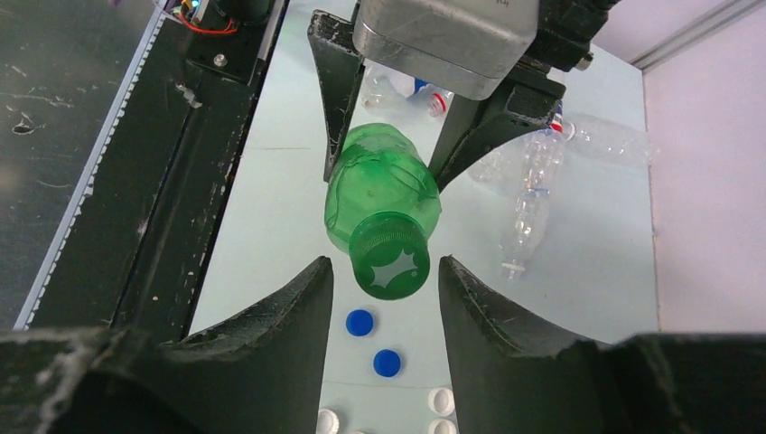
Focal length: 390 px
The white bottle cap at [440, 395] is where the green cap at [387, 246] needs to go. Does it have to move closer to the camera or farther from the camera?
farther

In this photo, is the white bottle cap at [440, 395] on the right or the left side of the gripper?
right

In image coordinates, must the white bottle cap at [440, 395] move up or down to reach the green cap at [387, 246]?
up

The green bottle is the goal; which way does the blue cap at [387, 363] move relative to the camera: farther or closer?
closer

